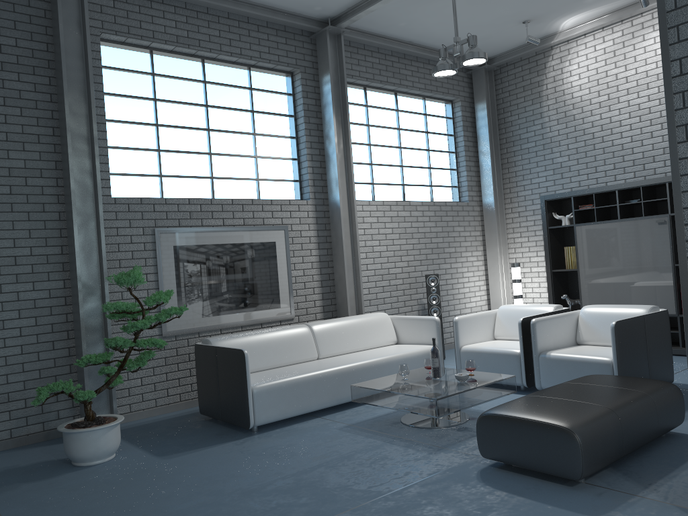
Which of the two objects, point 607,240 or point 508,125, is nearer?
point 607,240

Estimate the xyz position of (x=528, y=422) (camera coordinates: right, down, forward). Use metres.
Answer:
(1.00, 0.89, 3.23)

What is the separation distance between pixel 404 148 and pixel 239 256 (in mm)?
3050

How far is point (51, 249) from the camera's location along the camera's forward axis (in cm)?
498

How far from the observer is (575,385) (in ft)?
12.7

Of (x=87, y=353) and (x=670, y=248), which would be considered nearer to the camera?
(x=87, y=353)

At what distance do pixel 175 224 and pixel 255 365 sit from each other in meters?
1.59

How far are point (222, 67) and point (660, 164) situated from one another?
16.7 ft

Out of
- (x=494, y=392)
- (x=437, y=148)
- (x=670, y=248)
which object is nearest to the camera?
(x=494, y=392)

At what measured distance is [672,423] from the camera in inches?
144

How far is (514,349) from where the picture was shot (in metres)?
5.29

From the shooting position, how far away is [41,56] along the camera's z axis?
5024mm

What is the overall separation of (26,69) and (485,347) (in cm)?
465

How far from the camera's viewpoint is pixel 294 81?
22.4 ft

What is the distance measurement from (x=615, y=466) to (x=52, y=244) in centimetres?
448

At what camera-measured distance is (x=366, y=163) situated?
7.53 m

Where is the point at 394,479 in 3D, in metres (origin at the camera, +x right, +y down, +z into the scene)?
(0.29, 1.26, 3.40)

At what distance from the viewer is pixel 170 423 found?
5114 mm

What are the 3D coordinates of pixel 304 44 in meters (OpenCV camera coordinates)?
(-0.46, -2.43, 6.79)

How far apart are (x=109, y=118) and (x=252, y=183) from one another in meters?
1.59

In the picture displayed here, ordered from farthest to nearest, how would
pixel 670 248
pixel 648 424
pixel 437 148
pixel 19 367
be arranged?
pixel 437 148
pixel 670 248
pixel 19 367
pixel 648 424

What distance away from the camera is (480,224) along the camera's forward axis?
28.3ft

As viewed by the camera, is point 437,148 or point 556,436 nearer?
point 556,436
